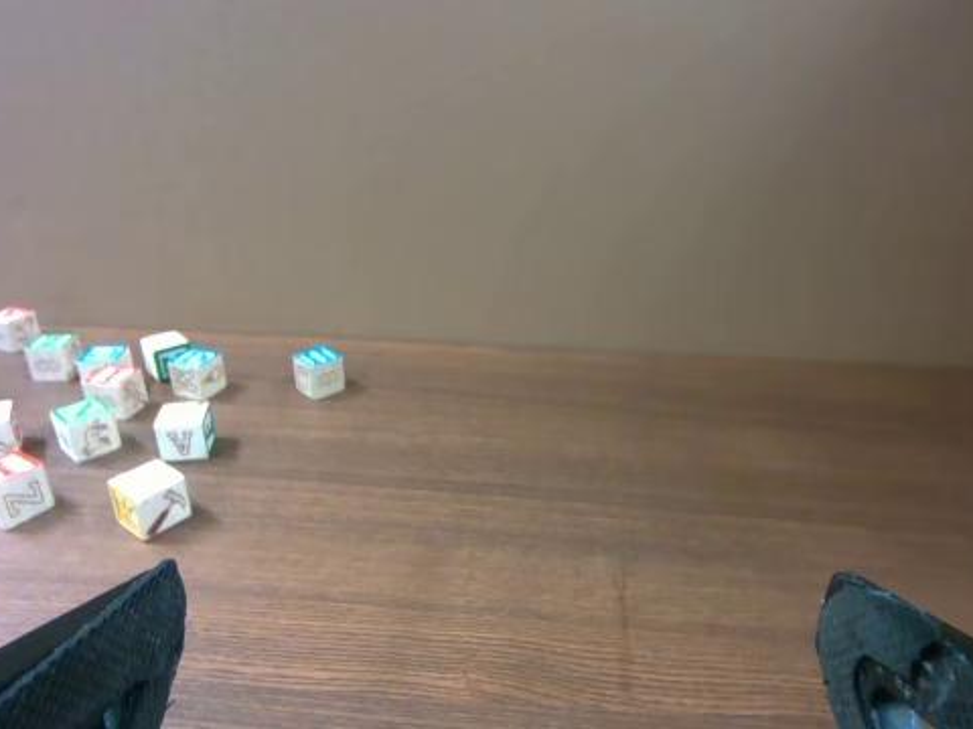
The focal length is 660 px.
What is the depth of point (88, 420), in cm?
43.5
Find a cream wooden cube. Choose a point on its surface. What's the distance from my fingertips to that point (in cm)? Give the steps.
Where the fingertips would meet: at (501, 603), depth ≈ 9.5 cm
Cream wooden cube: at (84, 422), depth ≈ 43.3 cm
Ahead = object depth - fingertip depth = 43.3 - 9.5 = 33.8 cm
Right of the fingertips ≈ -27.8 cm
Down from the fingertips ≈ 0.5 cm
Straight-line distance = √(ahead² + right² + down²) = √(33.8² + (-27.8)² + 0.5²) = 43.8 cm
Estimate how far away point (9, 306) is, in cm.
64.2
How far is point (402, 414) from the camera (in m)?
0.514
